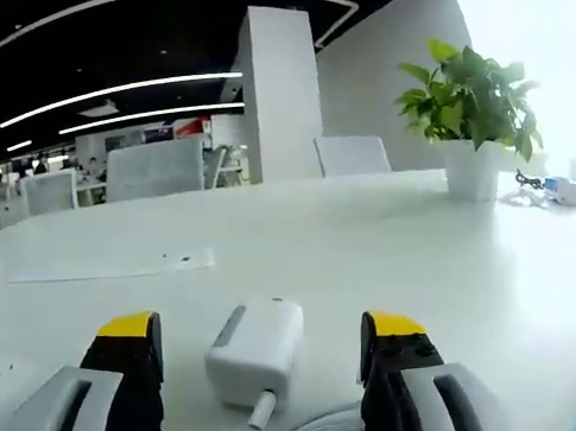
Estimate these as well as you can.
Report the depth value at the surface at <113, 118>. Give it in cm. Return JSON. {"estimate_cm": 354.1}
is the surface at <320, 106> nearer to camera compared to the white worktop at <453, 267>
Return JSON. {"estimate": false}
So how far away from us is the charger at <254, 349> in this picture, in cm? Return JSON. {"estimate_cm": 9.3}
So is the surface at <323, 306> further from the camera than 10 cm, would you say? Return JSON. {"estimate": true}
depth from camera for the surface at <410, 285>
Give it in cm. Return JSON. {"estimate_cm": 20.2}
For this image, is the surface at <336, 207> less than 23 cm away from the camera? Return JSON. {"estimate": false}
